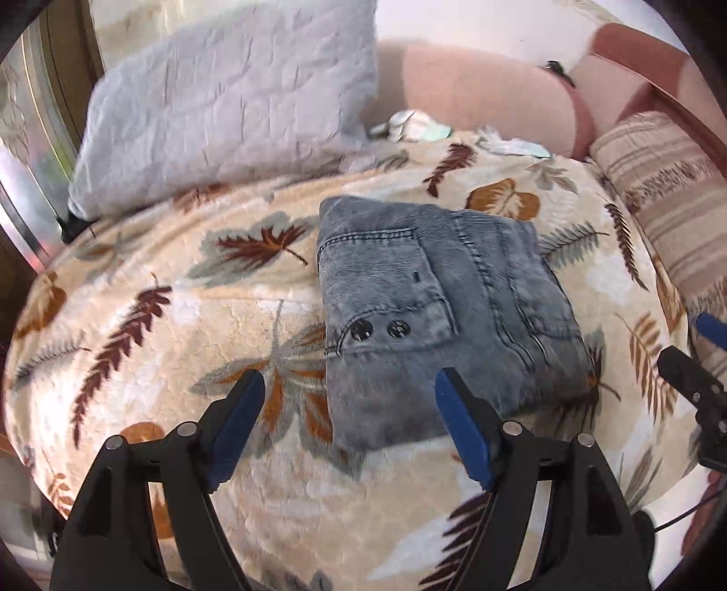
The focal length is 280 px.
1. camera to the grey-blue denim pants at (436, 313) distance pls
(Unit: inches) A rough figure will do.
7 in
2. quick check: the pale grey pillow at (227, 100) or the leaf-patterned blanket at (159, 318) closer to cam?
The leaf-patterned blanket
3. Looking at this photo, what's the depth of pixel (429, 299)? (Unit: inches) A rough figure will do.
7 in
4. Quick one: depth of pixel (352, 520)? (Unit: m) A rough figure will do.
0.15 m
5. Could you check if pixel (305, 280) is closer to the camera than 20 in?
Yes
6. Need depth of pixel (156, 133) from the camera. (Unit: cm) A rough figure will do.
31 cm
